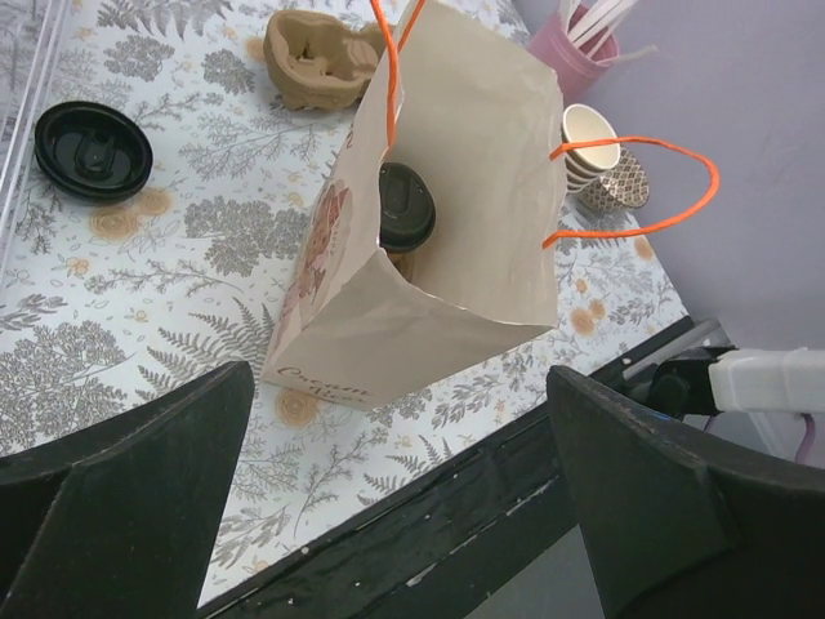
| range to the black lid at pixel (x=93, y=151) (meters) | 0.452 |
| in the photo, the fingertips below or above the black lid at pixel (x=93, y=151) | below |
